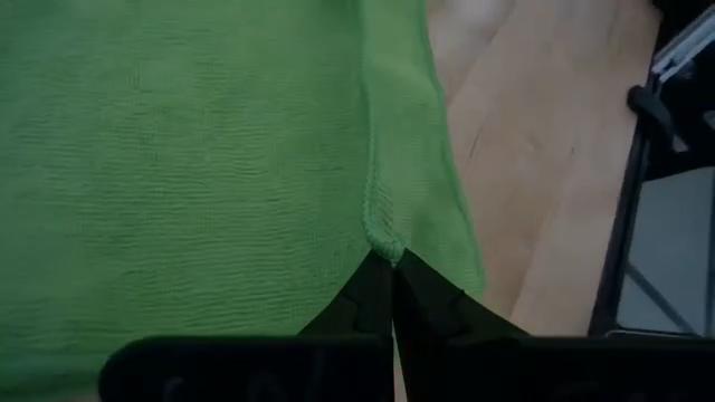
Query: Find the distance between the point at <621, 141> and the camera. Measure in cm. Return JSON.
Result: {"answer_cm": 28.7}
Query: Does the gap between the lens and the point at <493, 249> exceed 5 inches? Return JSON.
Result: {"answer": true}
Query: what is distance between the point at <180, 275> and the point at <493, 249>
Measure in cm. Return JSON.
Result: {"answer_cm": 15.2}
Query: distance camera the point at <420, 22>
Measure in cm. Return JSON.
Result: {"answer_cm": 21.6}
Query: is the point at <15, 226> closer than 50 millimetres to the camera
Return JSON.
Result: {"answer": false}
